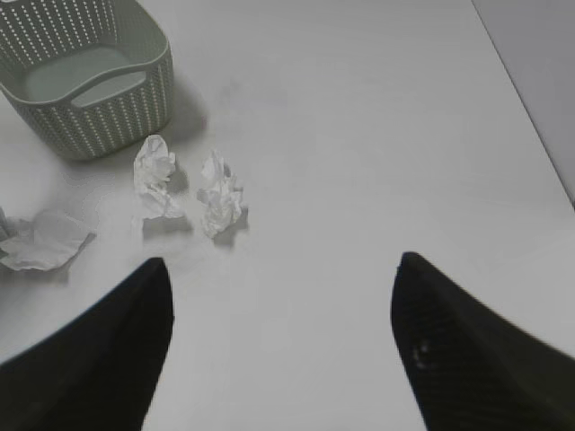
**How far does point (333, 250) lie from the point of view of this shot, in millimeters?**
About 403 millimeters.

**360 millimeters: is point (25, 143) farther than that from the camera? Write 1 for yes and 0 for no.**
1

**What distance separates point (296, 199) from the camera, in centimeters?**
That's 43.9 centimeters.

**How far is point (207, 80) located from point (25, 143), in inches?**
I'd say 8.4 inches.

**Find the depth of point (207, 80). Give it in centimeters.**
54.7 centimeters, roughly.

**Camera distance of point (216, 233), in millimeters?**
The depth is 407 millimeters.

